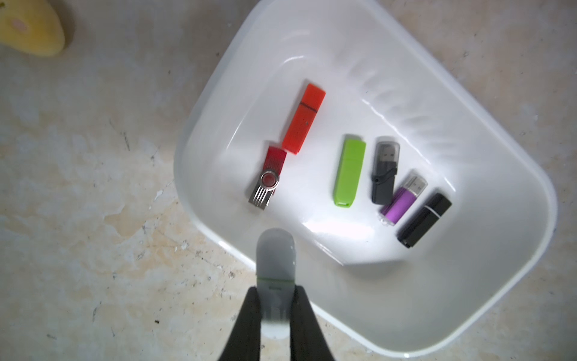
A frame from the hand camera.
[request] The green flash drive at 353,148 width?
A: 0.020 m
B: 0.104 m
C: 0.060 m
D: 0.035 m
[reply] A
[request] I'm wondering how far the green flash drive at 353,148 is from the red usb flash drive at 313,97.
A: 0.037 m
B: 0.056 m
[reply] B
